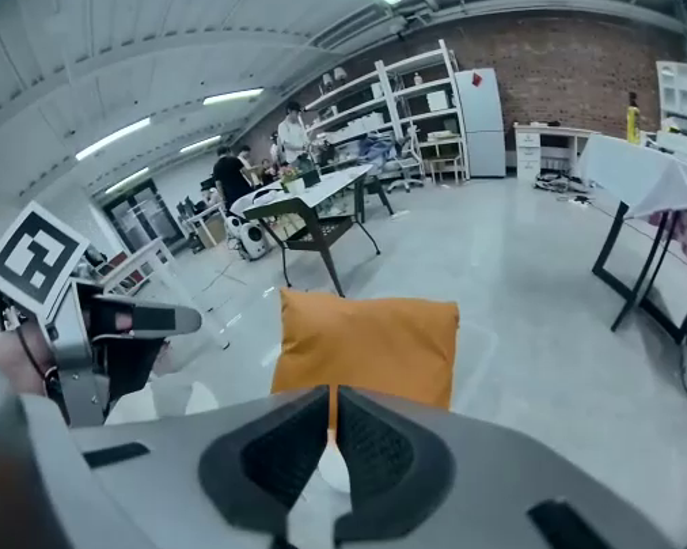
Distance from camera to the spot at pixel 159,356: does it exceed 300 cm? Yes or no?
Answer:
no
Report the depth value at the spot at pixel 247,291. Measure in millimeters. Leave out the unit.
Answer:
1804
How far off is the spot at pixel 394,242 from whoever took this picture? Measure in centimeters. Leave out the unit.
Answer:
173.7
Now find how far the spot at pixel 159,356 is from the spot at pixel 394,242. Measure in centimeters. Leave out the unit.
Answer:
231.7
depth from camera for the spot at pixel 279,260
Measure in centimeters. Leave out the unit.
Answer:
216.3
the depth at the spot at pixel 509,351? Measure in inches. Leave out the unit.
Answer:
27.6
